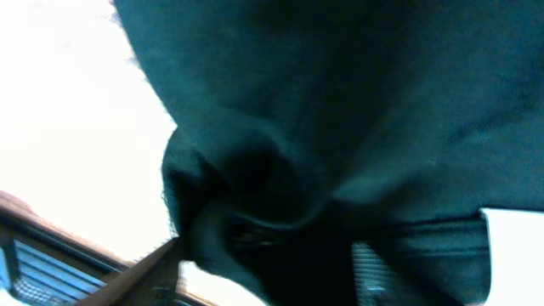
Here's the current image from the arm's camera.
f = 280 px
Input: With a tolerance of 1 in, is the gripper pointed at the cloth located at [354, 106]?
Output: no
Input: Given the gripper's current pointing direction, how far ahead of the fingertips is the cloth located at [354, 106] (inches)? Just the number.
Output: 2.0
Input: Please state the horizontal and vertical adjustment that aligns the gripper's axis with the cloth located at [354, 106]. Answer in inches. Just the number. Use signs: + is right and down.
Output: [1.5, -1.5]
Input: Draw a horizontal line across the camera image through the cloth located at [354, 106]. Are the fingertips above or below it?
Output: below
